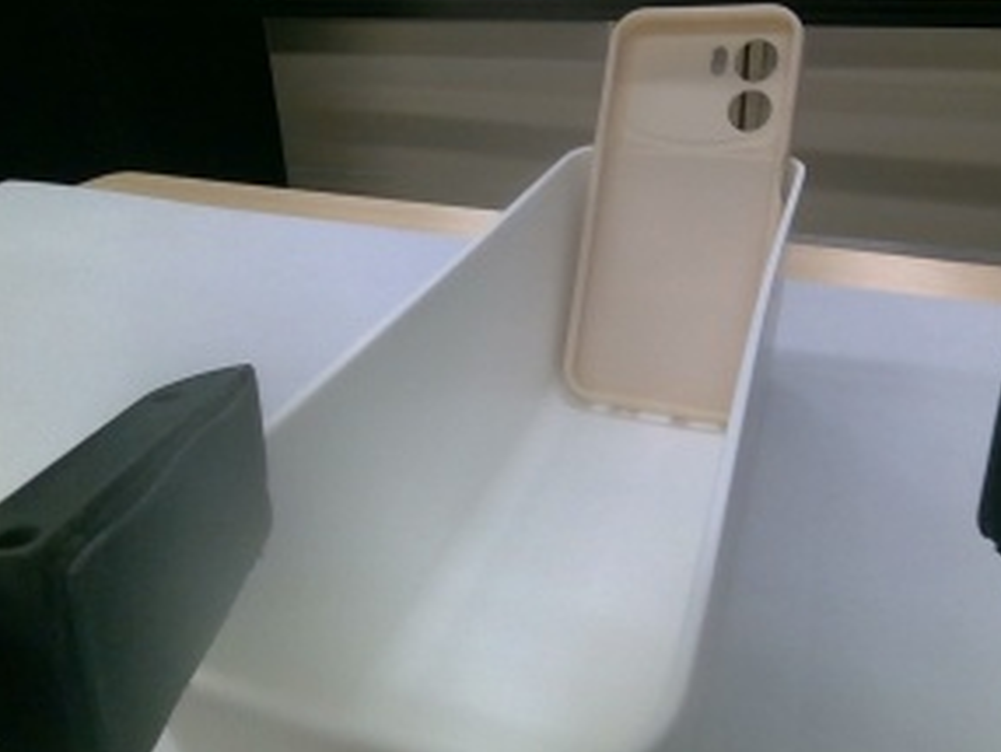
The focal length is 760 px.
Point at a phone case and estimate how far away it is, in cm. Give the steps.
Location: (680, 222)
Endpoints: (654, 411), (714, 7)
Apparent size = √((714 - 654)² + (411 - 7)²) = 408 px
True size ≈ 17.0 cm
Depth = focal length · true size / apparent size = 760 · 17.0 / 408 = 31.7 cm
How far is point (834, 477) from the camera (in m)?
0.285
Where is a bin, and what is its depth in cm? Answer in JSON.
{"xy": [393, 410], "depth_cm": 20.5}
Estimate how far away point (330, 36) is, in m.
1.690
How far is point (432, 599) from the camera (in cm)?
23.6
